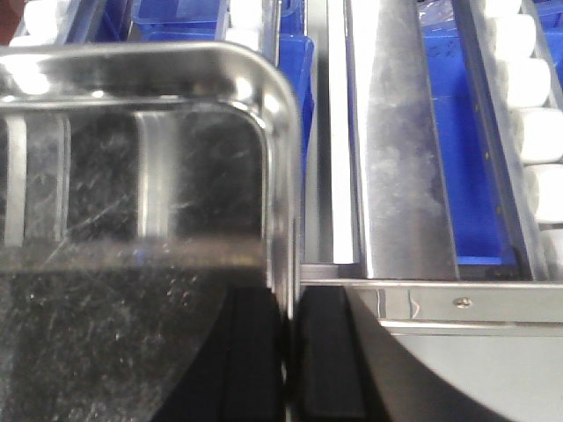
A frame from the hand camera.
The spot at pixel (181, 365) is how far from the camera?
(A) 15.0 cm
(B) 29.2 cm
(A)

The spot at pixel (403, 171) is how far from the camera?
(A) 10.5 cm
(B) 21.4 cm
(B)

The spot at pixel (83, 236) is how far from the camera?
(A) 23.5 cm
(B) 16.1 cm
(B)

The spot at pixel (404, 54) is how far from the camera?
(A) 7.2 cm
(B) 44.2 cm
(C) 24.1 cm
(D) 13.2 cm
(C)

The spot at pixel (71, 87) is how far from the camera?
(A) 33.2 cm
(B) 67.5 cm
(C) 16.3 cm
(C)

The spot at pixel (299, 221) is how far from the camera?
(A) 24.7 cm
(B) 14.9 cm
(B)

